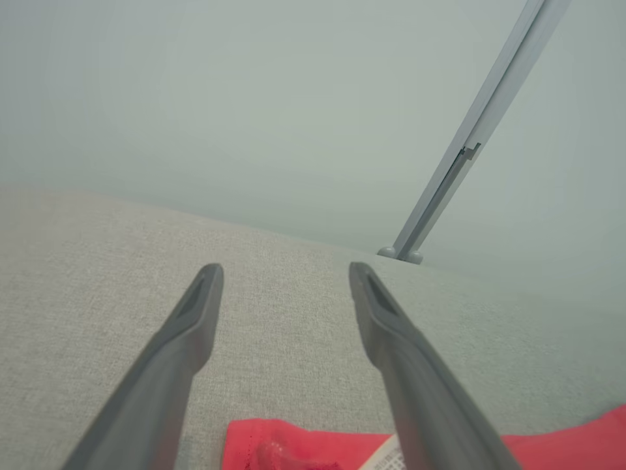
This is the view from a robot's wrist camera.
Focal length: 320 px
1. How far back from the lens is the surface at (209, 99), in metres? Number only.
0.529
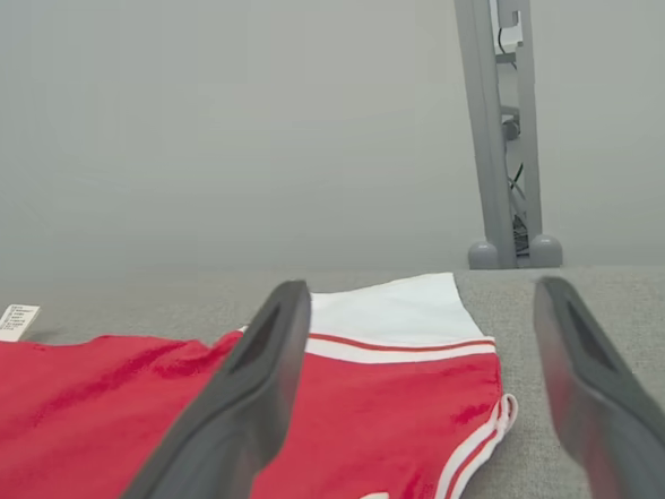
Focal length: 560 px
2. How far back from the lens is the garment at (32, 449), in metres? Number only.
0.316
